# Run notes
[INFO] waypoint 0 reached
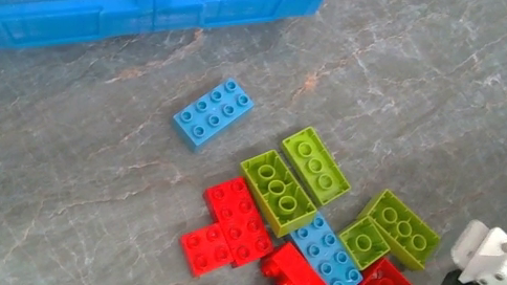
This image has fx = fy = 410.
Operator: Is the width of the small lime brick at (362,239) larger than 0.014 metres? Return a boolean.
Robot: True
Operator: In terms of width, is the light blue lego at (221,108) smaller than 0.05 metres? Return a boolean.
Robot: True
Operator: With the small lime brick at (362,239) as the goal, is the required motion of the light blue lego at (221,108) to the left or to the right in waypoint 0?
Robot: Right.
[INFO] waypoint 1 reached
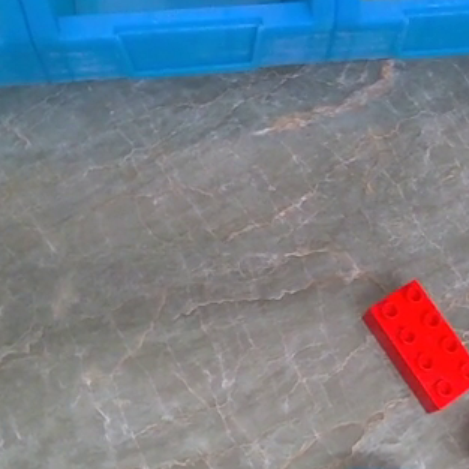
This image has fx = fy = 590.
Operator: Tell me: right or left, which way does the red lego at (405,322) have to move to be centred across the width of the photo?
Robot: Left.
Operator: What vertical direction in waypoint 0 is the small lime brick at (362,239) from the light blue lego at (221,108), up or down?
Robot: Down.
